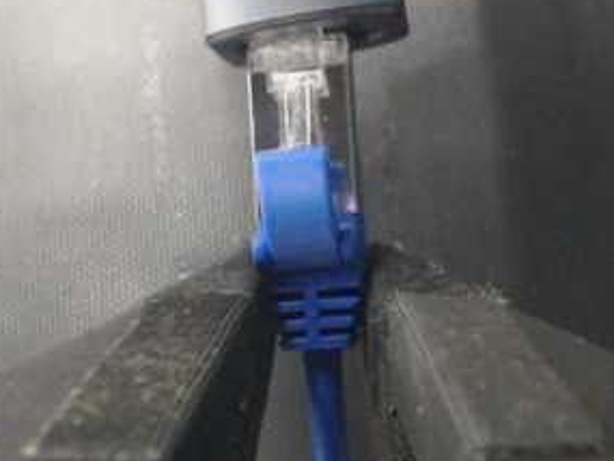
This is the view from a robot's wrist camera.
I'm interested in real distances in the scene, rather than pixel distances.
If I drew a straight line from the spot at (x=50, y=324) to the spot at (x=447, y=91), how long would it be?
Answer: 7.8 centimetres
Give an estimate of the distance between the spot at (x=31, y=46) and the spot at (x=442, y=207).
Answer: 8.0 centimetres
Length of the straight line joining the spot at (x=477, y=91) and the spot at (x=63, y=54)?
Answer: 7.3 centimetres
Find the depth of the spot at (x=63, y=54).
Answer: 24.9 centimetres
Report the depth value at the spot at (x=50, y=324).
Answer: 23.6 centimetres
